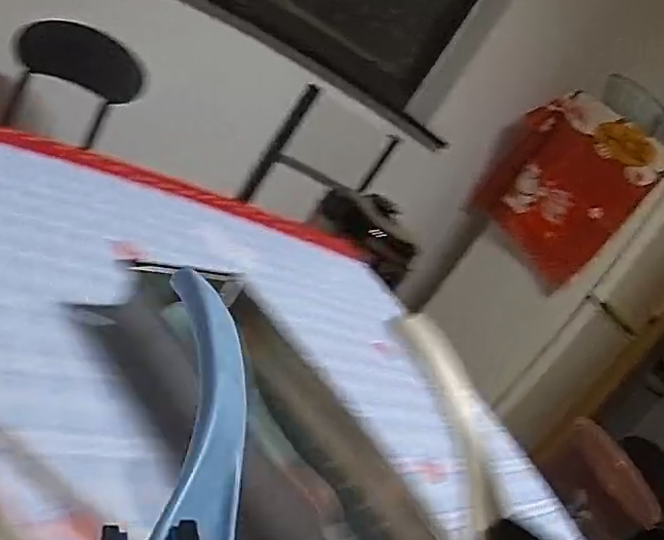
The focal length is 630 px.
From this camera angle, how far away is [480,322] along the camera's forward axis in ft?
6.478

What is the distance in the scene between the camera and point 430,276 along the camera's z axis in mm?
2308

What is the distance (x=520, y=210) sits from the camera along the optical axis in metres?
1.948

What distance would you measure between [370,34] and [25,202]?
4.994ft

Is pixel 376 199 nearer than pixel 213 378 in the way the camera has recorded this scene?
No

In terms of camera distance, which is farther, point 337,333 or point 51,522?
point 337,333

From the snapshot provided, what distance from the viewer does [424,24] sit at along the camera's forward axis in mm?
1826

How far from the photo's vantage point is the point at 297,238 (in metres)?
0.717

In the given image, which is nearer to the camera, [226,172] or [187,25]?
[187,25]

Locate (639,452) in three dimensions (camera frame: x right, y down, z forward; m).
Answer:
(0.712, 0.352, 1.257)

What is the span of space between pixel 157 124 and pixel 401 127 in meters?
0.732

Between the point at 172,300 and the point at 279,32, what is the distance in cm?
120.9

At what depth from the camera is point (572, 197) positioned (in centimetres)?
184.8

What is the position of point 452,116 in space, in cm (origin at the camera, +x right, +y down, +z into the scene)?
(38.5, -47.2, 189.5)

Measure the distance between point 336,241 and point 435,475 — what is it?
421 mm

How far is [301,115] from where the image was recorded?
1585 millimetres

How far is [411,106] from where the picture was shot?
1909 millimetres

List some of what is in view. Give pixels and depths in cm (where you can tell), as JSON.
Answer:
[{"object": "metal tray", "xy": [335, 472], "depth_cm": 34.0}, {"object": "cream spoon", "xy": [458, 411]}, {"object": "blue spoon", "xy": [213, 411], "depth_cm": 13.5}]
